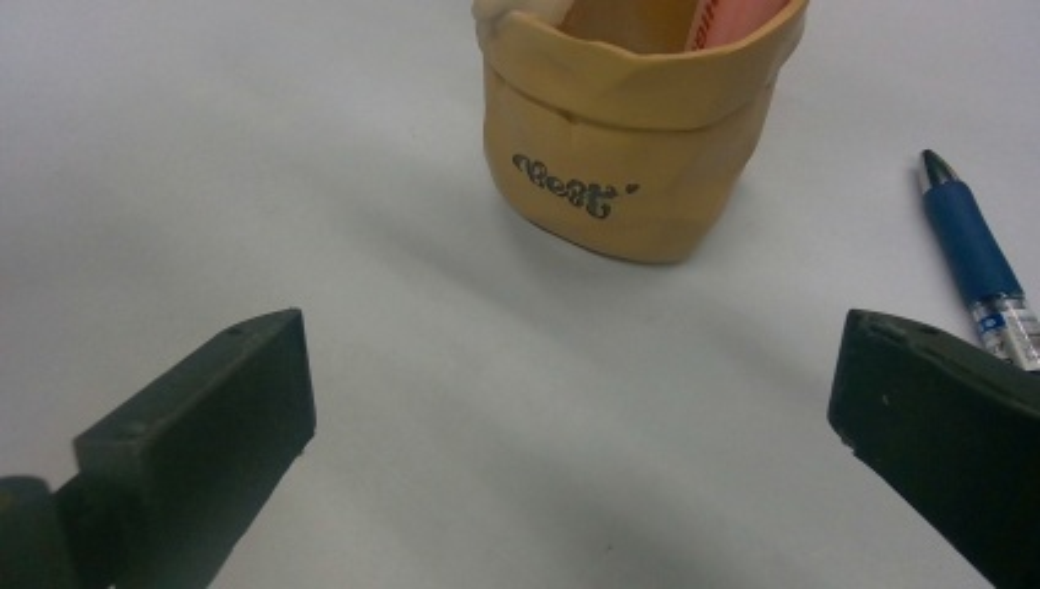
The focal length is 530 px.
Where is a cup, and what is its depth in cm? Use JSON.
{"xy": [624, 136], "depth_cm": 12.3}
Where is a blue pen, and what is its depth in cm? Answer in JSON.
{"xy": [975, 263], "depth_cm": 14.5}
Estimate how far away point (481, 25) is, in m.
0.12
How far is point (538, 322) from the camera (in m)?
0.16
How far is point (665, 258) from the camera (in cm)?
16.2
